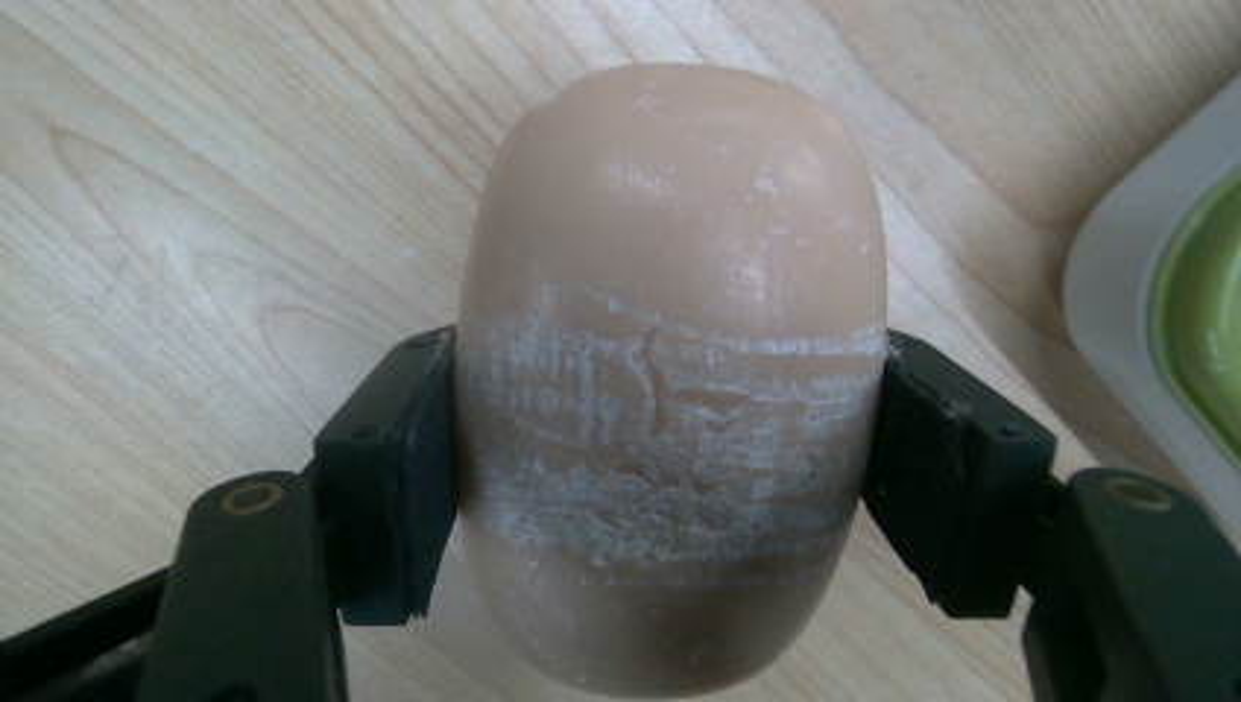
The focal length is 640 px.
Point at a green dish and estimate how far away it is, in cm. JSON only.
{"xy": [1195, 311], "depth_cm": 9.6}
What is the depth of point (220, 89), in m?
0.113
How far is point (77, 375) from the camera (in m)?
0.125
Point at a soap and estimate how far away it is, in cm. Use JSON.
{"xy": [674, 329], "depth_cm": 6.7}
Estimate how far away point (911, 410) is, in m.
0.080
